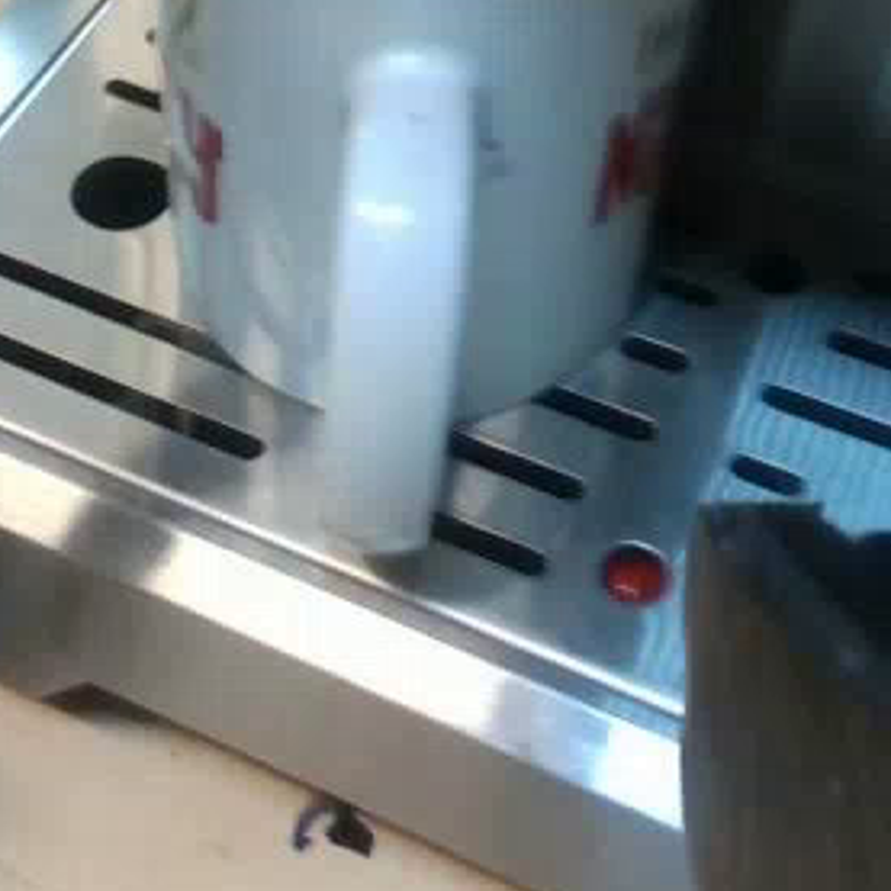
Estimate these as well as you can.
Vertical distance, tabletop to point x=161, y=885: 0.000 m
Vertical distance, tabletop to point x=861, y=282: 0.056 m
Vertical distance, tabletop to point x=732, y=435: 0.056 m
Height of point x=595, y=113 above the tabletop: 0.120 m
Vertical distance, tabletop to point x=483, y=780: 0.043 m
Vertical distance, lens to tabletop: 0.312 m
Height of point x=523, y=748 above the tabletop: 0.051 m
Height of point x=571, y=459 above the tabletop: 0.056 m
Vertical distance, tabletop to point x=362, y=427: 0.111 m
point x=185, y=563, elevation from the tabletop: 0.054 m
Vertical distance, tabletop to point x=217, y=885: 0.000 m
